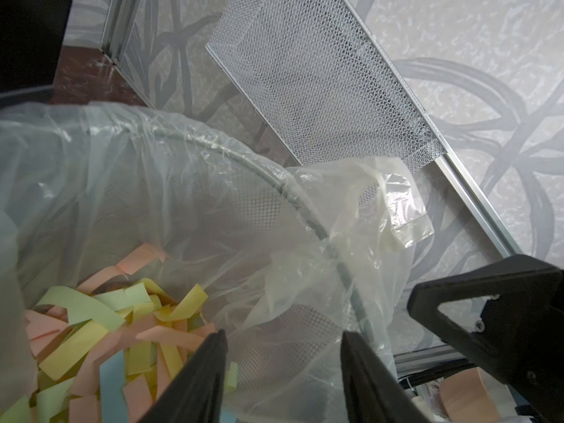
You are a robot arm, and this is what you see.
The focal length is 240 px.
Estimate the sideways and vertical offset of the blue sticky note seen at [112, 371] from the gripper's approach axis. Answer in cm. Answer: It's 15.5cm left and 13.0cm down.
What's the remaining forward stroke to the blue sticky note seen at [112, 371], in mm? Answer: That'd be 67mm.
